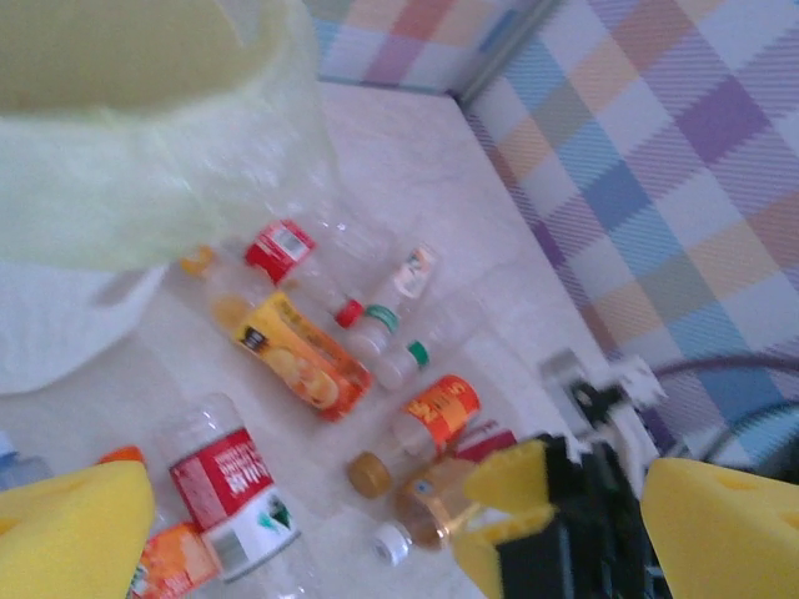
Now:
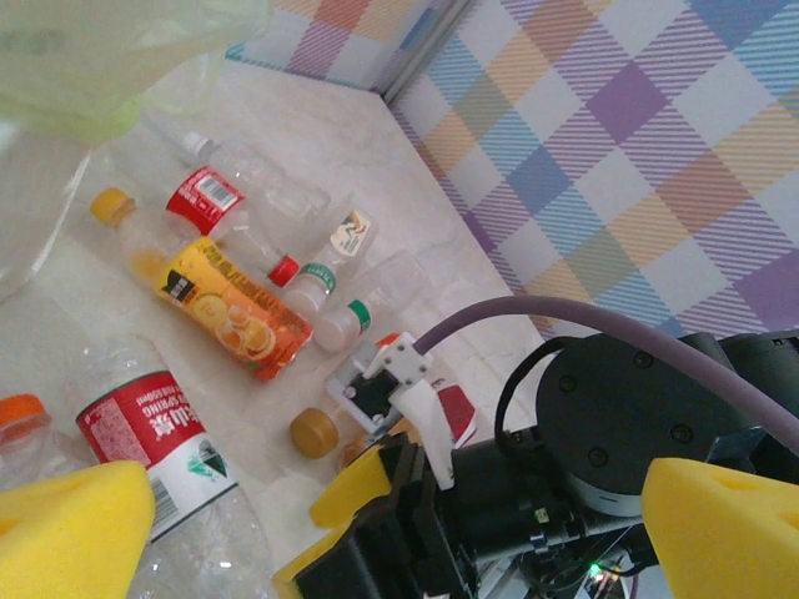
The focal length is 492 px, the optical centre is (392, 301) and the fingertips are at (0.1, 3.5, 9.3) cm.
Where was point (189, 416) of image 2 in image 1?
[260, 472]
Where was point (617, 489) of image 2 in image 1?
out of view
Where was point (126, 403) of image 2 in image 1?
[208, 462]
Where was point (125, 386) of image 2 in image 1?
[207, 445]
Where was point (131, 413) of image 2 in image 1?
[212, 471]
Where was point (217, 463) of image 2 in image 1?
[282, 516]
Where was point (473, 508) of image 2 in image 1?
out of view
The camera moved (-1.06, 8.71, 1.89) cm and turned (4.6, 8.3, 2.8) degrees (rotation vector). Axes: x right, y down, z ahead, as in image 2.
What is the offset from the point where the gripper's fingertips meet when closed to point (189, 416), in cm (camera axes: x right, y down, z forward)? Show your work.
Same point in image 1: (260, 472)
Lens distortion: small
Without the rotation = (260, 472) rotated by (-4.6, -8.3, -2.8) degrees = (184, 537)
Shift in y = 537 - 416 = 121 px
Pixels from centre = 537 - 301 = 236 px
Depth = (focal length · move down - pixels from centre · move ahead) / shift = (492 · 8.71 - 236 · 1.89) / 121 = (4285.32 - 446.04) / 121 = 3839.28 / 121 = 31.7 cm
Right of the camera ≈ -13.2 cm
Down from the camera ≈ 7.5 cm
Offset = (right, down, depth) - fingertips = (-13.2, 7.5, 31.7) - (0.1, 3.5, 9.3) = (-13.3, 4.0, 22.4) cm
If I closed now, would that point be between the fingertips? no
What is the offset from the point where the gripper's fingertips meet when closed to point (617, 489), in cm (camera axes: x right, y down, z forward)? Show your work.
Same point in image 1: out of view, so can't triangulate
Depth ≈ 15.8 cm
Right of the camera = (x - centre x) · depth / focal length = (617 - 392) · 15.8 / 492 = 7.2 cm
Down from the camera = (y - centre y) · depth / focal length = (489 - 301) · 15.8 / 492 = 6.0 cm
Offset = (right, down, depth) - fingertips = (7.2, 6.0, 15.8) - (0.1, 3.5, 9.3) = (7.1, 2.5, 6.5) cm
If I closed now, would that point be between the fingertips? no
